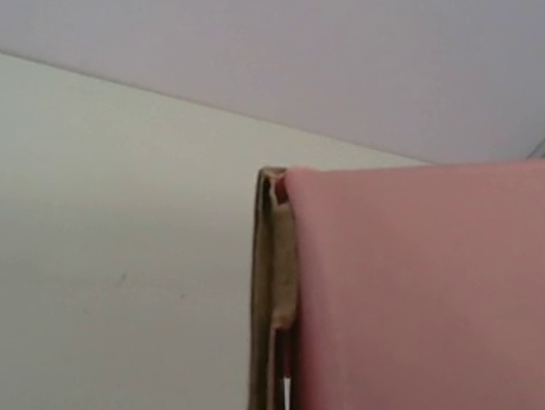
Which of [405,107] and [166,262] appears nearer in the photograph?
[166,262]

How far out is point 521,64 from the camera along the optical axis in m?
0.66

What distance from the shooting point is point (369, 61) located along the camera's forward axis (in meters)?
0.60

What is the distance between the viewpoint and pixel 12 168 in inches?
16.02

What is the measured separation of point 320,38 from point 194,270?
26.5cm

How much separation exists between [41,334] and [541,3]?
0.56 meters

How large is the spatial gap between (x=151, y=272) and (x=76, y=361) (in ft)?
0.29

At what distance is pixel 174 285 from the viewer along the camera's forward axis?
399 mm

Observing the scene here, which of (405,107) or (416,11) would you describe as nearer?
(416,11)

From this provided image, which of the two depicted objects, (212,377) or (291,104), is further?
(291,104)

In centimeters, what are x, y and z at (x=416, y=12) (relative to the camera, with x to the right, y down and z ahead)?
(13.5, -17.8, 57.3)

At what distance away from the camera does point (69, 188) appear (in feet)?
1.37

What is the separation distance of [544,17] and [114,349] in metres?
0.54

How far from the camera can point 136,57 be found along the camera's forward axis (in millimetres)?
526

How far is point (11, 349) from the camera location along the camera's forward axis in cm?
31.1

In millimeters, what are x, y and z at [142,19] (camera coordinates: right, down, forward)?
(-105, -149, 504)

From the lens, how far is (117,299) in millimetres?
368
